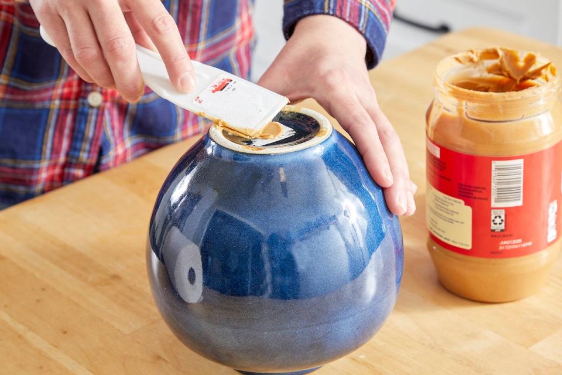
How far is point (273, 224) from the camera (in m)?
0.84
